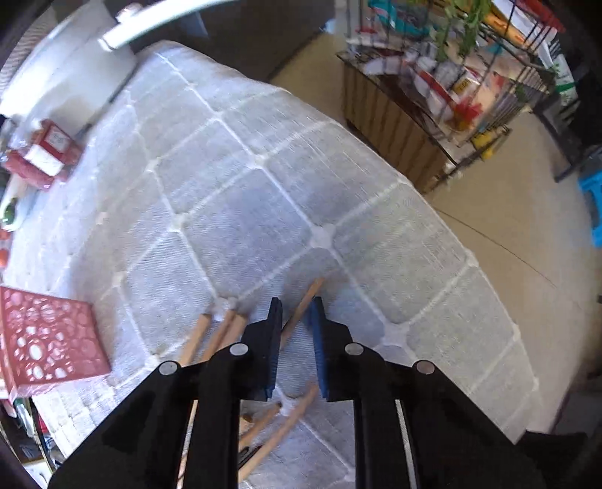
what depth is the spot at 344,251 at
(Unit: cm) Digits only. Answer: 12.9
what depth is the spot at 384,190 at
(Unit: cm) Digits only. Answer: 13.6
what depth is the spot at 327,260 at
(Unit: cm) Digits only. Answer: 12.9
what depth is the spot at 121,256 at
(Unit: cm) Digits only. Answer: 14.6
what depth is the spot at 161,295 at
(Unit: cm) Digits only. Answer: 13.5
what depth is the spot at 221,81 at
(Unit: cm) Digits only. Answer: 17.8
